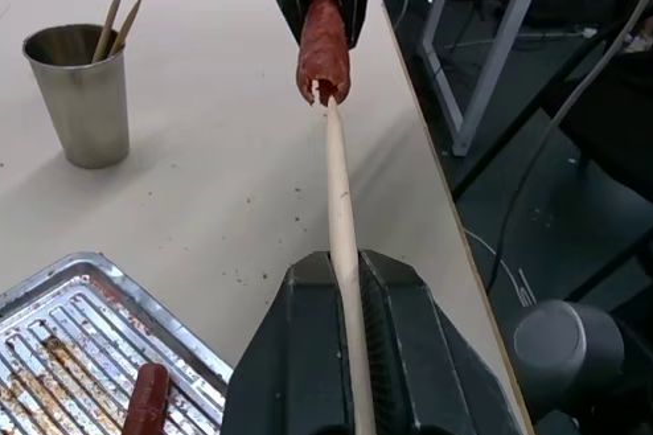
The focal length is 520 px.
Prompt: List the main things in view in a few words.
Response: Grippers, wooden sticks, sausages, metal cup, metal rack, table, cables

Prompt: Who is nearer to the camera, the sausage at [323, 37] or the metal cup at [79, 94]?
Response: The sausage

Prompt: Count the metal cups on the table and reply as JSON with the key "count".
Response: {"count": 1}

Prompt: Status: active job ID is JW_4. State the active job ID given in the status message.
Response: The active job ID is JW_4.

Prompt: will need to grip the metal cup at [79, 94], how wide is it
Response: 5.4 centimetres

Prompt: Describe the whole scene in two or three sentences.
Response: A black gripper holds a pointed wooden stick whose tip meets the torn end of a reddish-brown sausage, which is held by another black gripper at the top. They are above a pale table scattered with crumbs, with a metal cup holding wooden sticks at the upper left and a stained metal rack with another sausage at the lower left. To the right of the table is a dark floor with cables and metal legs.

